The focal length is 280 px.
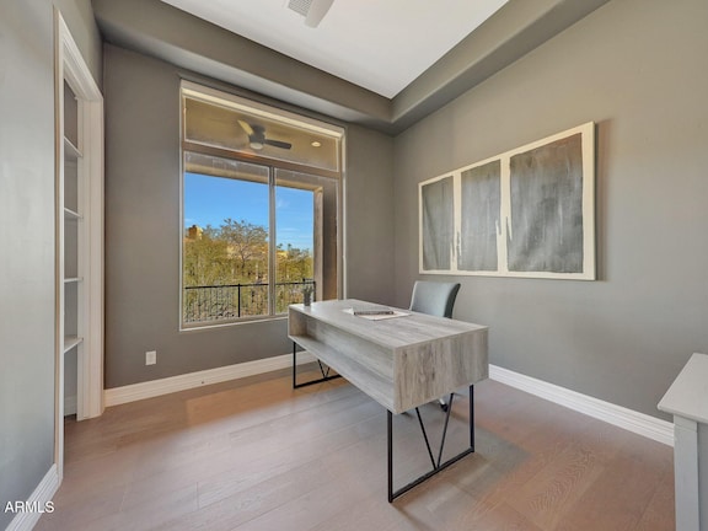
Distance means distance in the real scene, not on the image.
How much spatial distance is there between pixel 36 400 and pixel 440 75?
3.94 m

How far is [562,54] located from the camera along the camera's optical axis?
2.32 meters

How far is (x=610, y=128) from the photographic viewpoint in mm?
2052

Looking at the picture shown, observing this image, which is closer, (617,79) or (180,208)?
(617,79)

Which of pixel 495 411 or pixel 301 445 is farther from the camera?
pixel 495 411

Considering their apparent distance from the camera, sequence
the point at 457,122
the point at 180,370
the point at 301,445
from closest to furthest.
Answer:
the point at 301,445
the point at 180,370
the point at 457,122

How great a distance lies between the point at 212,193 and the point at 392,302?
2.73 meters

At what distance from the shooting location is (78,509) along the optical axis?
1397 mm

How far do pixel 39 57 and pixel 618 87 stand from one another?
3.51 metres

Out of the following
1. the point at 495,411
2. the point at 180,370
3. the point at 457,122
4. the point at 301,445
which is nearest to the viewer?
the point at 301,445

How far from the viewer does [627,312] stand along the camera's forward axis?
1.98 metres

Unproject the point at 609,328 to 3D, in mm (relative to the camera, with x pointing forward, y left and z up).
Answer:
(2069, -1897, -469)

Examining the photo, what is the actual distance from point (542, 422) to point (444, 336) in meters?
1.34

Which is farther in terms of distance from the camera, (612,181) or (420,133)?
(420,133)

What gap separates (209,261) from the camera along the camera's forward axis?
307 centimetres

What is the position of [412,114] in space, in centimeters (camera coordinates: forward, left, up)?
(359, -75, 191)

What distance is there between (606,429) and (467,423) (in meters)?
0.95

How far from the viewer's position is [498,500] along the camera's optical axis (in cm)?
141

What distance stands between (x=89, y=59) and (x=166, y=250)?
4.85 feet

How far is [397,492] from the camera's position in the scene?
1452 millimetres

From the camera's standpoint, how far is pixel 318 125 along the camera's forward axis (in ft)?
11.8

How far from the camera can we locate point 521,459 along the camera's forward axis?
67.0 inches

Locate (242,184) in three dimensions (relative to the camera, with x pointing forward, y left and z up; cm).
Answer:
(327, 126, 92)
